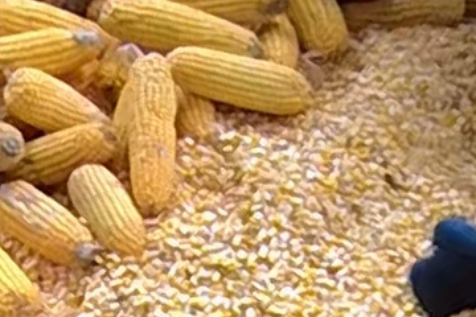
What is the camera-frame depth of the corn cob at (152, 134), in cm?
87.8
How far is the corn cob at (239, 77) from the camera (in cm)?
91.8
